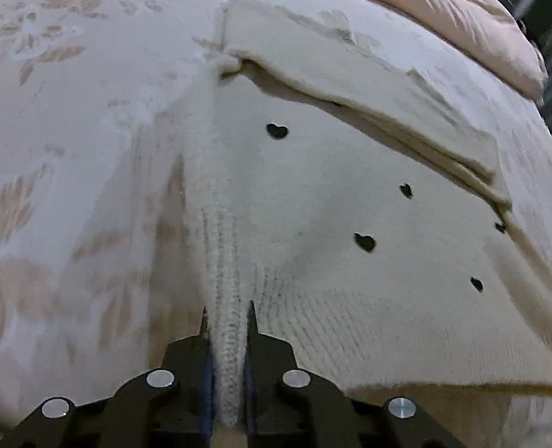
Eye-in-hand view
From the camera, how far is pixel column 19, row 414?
About 13.3 centimeters from the camera.
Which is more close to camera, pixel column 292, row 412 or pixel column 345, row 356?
Closer: pixel column 292, row 412
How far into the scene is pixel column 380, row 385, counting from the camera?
It's roughly 18.1 centimeters from the lens.
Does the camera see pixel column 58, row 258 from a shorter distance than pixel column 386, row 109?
Yes
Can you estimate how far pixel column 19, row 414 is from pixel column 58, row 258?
Around 10.3 centimeters.
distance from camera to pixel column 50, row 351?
Close to 15.7 centimeters.
